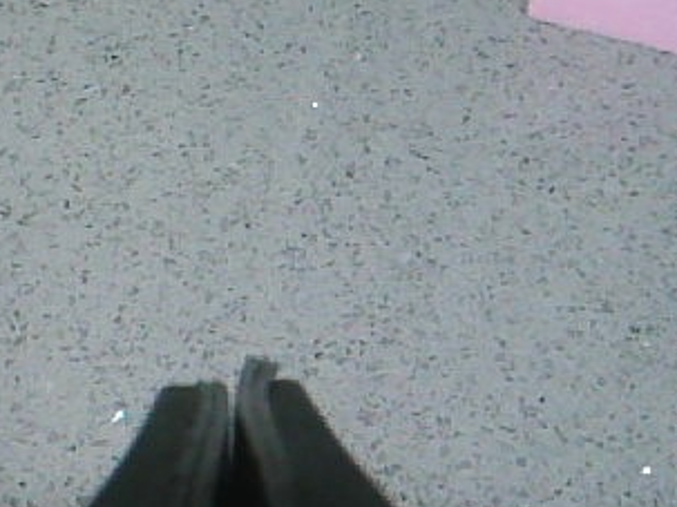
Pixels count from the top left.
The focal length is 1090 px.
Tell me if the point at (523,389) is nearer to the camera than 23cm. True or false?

false

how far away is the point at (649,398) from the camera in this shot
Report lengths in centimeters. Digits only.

31.9

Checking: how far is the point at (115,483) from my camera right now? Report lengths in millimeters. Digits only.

95

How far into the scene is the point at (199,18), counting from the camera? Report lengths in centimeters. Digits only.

36.4

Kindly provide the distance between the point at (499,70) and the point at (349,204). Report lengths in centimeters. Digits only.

7.7

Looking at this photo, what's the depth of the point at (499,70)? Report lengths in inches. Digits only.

14.7

